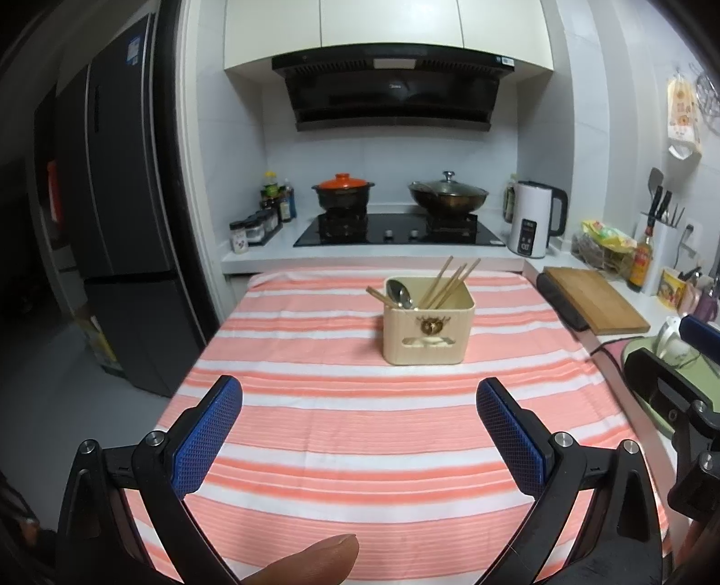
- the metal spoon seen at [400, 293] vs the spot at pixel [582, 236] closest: the metal spoon seen at [400, 293]
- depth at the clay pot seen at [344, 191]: 990 millimetres
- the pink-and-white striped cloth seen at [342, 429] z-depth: 392 millimetres
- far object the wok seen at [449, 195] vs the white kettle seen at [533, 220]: the wok
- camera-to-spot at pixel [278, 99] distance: 1093 millimetres
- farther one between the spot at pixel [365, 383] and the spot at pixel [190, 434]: the spot at pixel [365, 383]
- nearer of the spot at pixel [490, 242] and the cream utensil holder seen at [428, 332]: the cream utensil holder seen at [428, 332]
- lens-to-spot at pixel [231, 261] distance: 883 millimetres
